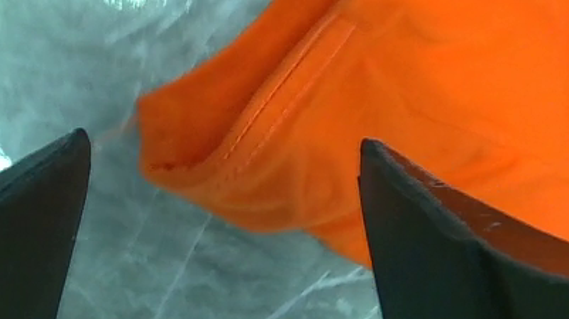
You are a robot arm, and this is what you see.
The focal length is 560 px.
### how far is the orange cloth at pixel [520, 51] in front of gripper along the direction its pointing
About 9 cm.

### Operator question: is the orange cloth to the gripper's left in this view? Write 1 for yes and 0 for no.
0

